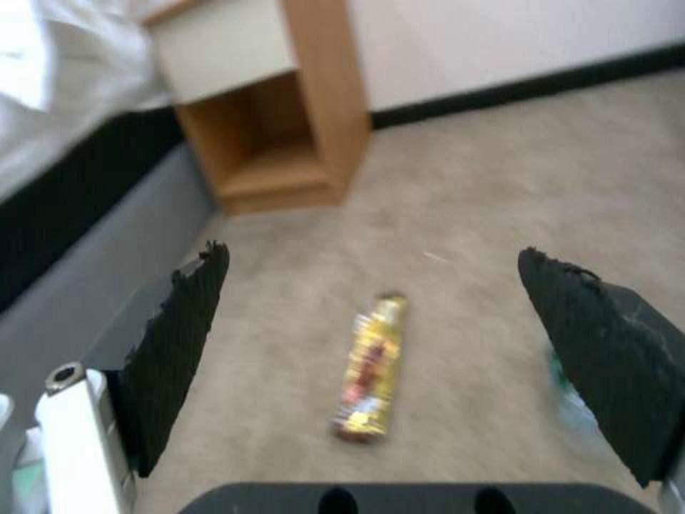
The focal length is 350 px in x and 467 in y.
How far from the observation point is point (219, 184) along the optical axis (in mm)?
1033

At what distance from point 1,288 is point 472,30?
43.63 inches

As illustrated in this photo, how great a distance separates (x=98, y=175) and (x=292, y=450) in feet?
2.217

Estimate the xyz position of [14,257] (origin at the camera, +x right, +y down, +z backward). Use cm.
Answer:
(-62.9, -0.2, -66.3)

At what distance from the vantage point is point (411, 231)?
2.472 feet

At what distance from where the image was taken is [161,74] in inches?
36.01

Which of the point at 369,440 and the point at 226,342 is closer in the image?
the point at 369,440

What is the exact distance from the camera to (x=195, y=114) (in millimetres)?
952

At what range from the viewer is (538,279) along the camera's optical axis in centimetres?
10.8

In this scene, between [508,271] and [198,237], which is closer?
[508,271]

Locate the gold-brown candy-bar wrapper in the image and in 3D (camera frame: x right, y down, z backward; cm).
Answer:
(371, 375), at (4.2, 13.5, -54.1)

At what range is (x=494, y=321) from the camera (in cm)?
54.5

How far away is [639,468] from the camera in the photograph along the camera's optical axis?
0.250 ft

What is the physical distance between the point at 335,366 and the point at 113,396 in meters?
0.530

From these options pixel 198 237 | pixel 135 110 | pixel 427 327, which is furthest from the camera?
pixel 198 237

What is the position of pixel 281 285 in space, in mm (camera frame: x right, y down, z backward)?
(-139, 44, -774)

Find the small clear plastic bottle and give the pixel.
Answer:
(571, 400)

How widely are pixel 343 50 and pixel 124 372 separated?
959 millimetres

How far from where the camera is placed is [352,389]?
0.539 meters
